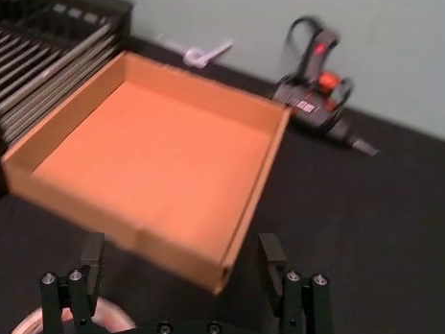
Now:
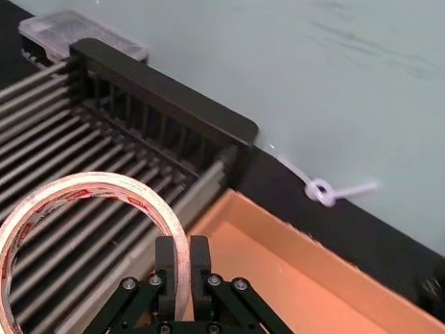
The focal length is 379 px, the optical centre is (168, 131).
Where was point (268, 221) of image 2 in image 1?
[151, 68]
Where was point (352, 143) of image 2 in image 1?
[208, 13]
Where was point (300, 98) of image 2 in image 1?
out of view
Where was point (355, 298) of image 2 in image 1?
[217, 107]
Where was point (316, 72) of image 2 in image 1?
out of view
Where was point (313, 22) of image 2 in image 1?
out of view
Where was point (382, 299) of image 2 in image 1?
[231, 99]
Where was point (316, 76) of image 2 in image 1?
out of view
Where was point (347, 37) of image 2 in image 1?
out of view
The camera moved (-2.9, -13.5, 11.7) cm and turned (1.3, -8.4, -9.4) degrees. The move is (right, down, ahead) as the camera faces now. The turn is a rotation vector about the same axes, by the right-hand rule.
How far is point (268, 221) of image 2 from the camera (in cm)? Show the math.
In image 1: (151, 68)
Lens distortion: small
Corrected for the turn = (151, 68) rotated by (-1.3, 8.4, 9.4) degrees = (216, 79)
Shift in y = 79 - 221 = -142 px
Pixels from centre = 79 - 131 = -52 px
Depth = (focal length × move down - pixels from centre × move ahead) / shift = (379 × (-13.5) - (-52) × 11.7) / (-142) = (-5116.5 - (-608.4)) / (-142) = -4508.1 / (-142) = 31.7 cm
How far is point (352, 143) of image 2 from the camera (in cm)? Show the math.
In image 1: (208, 13)
Lens distortion: small
Corrected for the turn = (208, 13) rotated by (-1.3, 8.4, 9.4) degrees = (284, 32)
Shift in y = 32 - 143 = -111 px
Pixels from centre = 32 - 131 = -99 px
Depth = (focal length × move down - pixels from centre × move ahead) / shift = (379 × (-13.5) - (-99) × 11.7) / (-111) = (-5116.5 - (-1158.3)) / (-111) = -3958.2 / (-111) = 35.7 cm
